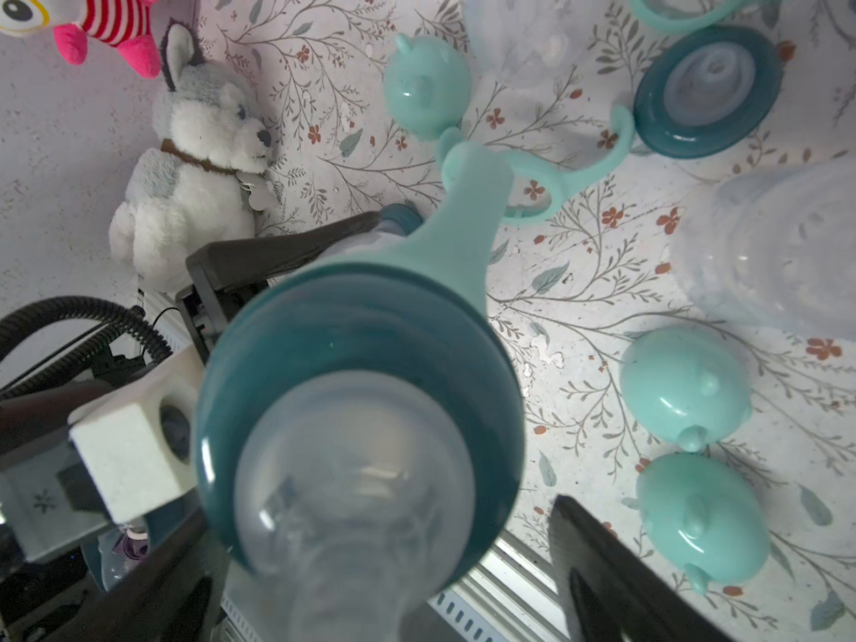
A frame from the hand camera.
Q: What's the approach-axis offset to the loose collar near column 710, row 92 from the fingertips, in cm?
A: About 17.2 cm, forward only.
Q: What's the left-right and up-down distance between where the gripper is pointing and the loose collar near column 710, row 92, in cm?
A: Correction is 17.8 cm right and 10.2 cm up.
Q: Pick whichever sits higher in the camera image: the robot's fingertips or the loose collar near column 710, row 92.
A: In the camera image, the loose collar near column 710, row 92 appears higher than the robot's fingertips.
